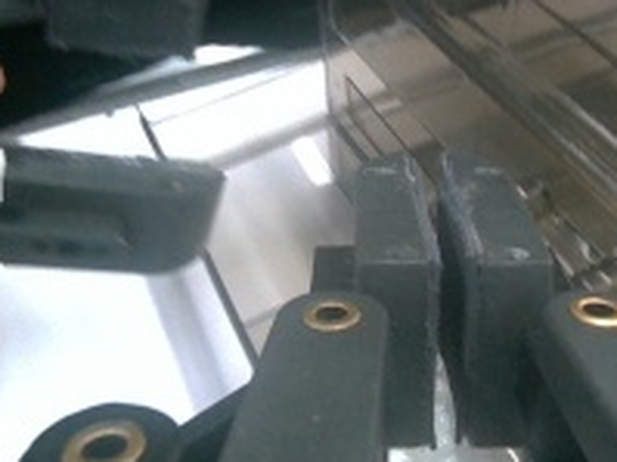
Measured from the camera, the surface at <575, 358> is 2.5 in away.
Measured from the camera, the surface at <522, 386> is 3.1 in away.
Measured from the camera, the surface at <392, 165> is 4.2 in away.
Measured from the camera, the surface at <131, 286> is 9.5 in away.
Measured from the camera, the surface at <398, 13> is 6.6 in away.
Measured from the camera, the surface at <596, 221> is 4.8 in away.
